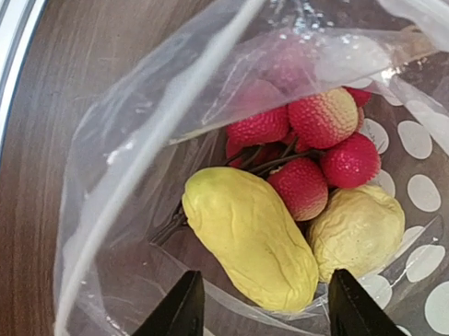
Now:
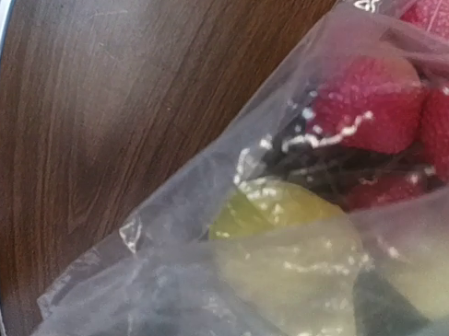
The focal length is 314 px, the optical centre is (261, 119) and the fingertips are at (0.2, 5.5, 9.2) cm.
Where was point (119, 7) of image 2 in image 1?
[92, 93]
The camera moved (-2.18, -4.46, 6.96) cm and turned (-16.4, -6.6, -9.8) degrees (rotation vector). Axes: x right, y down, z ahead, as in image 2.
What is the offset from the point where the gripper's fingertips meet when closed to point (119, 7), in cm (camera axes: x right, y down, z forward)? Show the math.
Match in image 1: (92, 93)
Lens distortion: too large to triangulate
Depth by eye ≈ 14.6 cm
Right of the camera ≈ -7.5 cm
Down from the camera ≈ -5.9 cm
From the fingertips = (right, down, depth) − fingertips = (-7.5, -5.9, 14.6) − (0.2, 5.5, 9.2) = (-7.7, -11.4, 5.4) cm
Is that point where the fingertips would close? no
